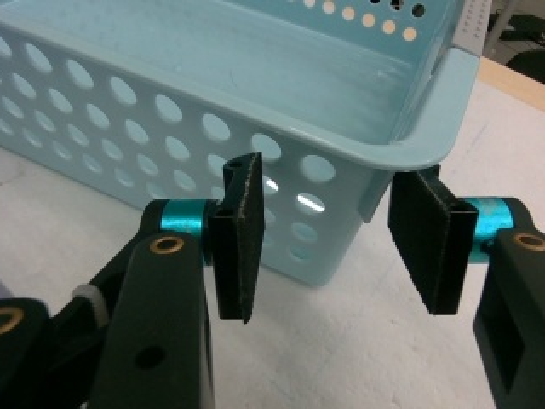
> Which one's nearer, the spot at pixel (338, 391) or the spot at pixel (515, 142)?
The spot at pixel (338, 391)
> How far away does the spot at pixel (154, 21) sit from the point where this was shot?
26.6 cm
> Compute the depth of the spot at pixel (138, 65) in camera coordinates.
10.3 cm
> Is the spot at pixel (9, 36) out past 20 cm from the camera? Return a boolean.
False
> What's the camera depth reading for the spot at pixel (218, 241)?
7.7 cm
